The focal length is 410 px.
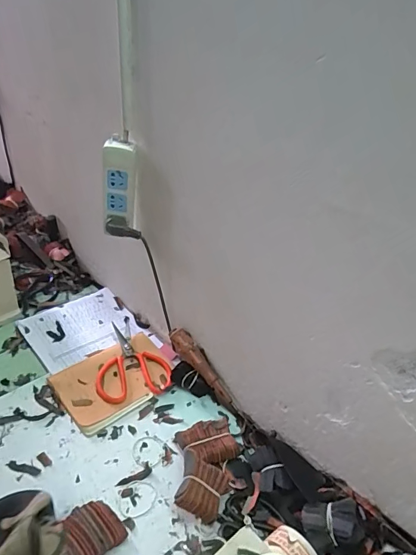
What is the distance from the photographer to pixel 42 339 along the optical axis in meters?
0.804

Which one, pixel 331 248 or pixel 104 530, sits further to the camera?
pixel 104 530

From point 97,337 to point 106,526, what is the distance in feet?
1.197

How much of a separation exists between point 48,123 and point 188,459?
2.578 feet

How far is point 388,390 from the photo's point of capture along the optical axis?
1.554 feet

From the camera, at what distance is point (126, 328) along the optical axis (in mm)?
845

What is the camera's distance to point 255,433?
26.47 inches

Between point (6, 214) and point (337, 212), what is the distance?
3.051 feet

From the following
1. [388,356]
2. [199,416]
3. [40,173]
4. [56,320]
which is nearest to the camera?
[388,356]

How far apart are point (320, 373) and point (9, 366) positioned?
556 millimetres

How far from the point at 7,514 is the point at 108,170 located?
496 millimetres

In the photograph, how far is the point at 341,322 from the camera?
0.498 metres

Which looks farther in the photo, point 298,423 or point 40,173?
point 40,173

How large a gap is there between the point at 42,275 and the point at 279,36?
698mm

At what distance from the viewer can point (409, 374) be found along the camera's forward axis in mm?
448

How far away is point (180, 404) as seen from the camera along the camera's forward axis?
72.0 centimetres

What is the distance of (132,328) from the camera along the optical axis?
0.844 meters

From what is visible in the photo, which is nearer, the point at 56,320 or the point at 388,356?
the point at 388,356

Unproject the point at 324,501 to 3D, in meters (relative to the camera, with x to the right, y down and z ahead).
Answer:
(0.161, 0.308, 0.560)

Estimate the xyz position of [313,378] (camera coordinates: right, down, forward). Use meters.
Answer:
(0.145, 0.139, 0.559)

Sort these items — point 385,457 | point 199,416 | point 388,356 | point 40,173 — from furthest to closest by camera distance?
1. point 40,173
2. point 199,416
3. point 385,457
4. point 388,356

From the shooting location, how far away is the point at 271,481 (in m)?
0.594

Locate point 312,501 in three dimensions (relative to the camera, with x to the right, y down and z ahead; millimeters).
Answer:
(144, 310, 561)
